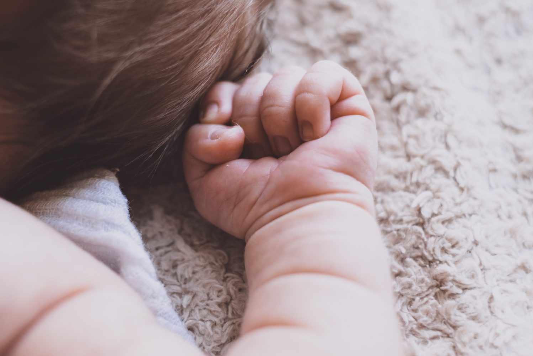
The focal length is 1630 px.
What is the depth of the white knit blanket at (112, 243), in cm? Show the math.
Edges: (24, 202), (193, 344)
Physical span ≈ 5.7 cm
Apparent span = √((193 − 24)² + (344 − 202)²) = 221 px
Depth = focal length × physical span ÷ apparent span = 1630 × 5.7 ÷ 221 = 42.0 cm
